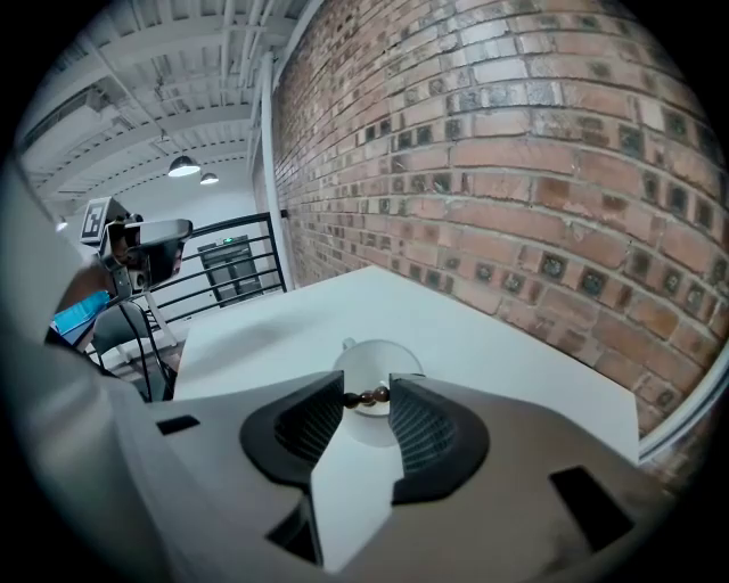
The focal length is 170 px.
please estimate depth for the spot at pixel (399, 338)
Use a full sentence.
The distance between the camera and the spot at pixel (399, 338) comes out to 30.3 centimeters.

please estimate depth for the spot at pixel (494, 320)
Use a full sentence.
The distance between the camera and the spot at pixel (494, 320) comes out to 32.3 centimeters.

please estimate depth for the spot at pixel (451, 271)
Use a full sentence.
The distance between the camera and the spot at pixel (451, 271) comes out to 39.4 centimeters.

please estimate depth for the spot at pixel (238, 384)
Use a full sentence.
The distance between the camera and the spot at pixel (238, 384) comes out to 21.5 centimeters.

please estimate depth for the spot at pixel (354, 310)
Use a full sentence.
The distance between the camera and the spot at pixel (354, 310) comes out to 39.0 centimeters.

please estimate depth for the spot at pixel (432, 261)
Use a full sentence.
The distance between the camera and the spot at pixel (432, 261) comes out to 43.3 centimeters.

